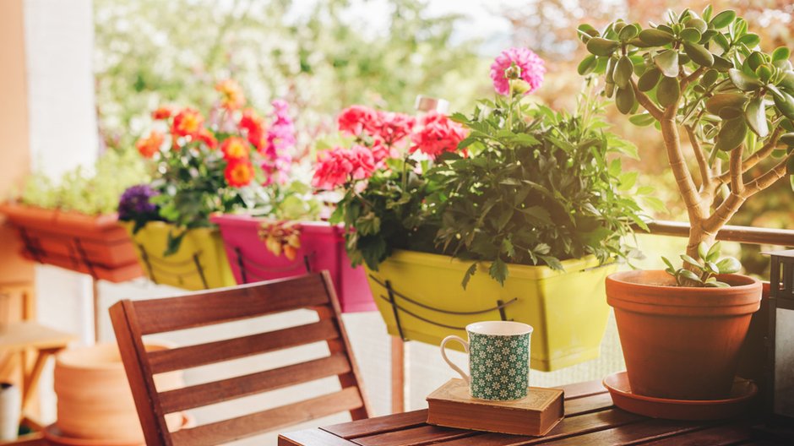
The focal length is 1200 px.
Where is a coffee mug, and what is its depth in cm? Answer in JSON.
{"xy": [495, 359], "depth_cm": 148.3}
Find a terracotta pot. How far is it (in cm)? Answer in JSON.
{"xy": [681, 333], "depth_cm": 150.2}
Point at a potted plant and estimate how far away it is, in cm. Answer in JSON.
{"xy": [490, 219], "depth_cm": 169.7}
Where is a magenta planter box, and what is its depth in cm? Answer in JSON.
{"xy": [306, 258], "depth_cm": 211.6}
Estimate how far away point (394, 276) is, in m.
1.88
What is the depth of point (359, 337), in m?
2.29
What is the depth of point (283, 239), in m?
2.11
